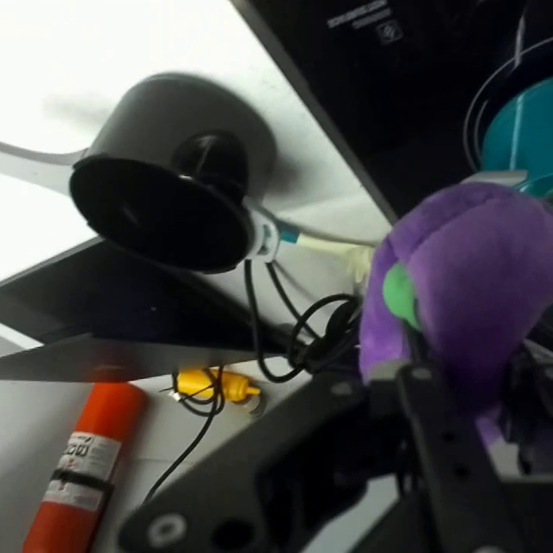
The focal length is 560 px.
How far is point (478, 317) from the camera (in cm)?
13.7
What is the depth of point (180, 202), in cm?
37.5
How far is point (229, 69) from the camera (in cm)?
34.1
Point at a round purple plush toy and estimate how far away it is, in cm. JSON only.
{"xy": [481, 244], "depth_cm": 13.5}
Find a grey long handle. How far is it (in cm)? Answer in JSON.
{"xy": [41, 167], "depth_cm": 33.8}
